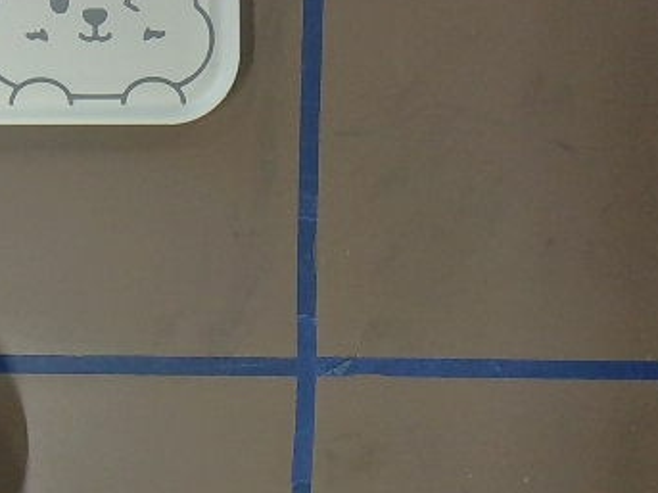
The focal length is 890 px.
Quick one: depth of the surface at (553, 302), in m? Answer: 0.475m
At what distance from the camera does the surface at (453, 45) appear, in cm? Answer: 46.1cm
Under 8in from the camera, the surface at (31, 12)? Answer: No
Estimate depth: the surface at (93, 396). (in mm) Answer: 451mm
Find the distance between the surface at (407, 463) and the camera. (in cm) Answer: 47.2cm
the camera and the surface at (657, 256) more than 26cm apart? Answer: Yes
